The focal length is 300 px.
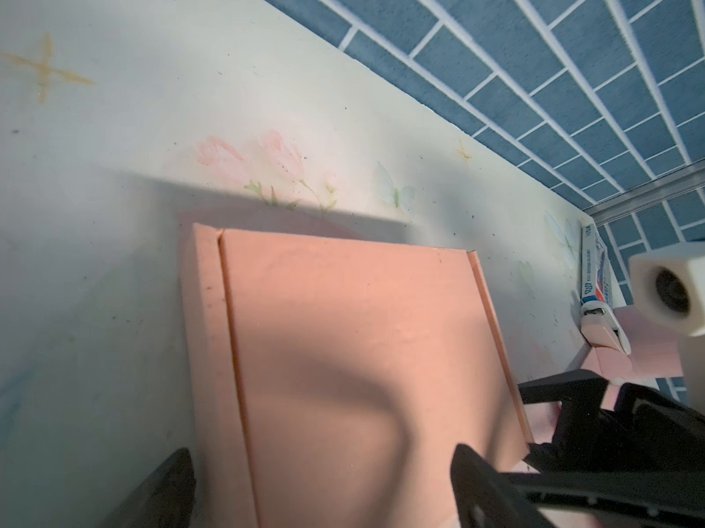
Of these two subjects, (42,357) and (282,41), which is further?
(282,41)

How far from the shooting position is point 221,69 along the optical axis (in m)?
0.167

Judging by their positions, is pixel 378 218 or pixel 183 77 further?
pixel 378 218

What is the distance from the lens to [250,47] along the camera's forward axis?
7.41 inches

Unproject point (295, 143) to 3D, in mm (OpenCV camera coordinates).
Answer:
(-36, -68, 184)

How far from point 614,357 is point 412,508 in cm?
39.7

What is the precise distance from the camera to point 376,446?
0.311 ft

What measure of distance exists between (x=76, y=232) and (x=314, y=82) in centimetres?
17.6

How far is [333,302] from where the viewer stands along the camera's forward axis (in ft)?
0.344

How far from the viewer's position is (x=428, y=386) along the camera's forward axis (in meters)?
0.122

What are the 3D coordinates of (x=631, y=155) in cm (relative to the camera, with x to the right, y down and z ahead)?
(42.9, -15.6, 53.1)

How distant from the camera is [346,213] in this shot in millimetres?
191

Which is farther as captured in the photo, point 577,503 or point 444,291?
point 444,291

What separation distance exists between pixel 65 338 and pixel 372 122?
0.232 metres

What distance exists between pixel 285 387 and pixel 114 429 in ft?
0.197

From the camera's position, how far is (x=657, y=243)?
631 millimetres

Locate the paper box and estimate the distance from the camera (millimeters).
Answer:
[365, 342], 108 millimeters

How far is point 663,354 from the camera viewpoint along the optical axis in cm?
39.1
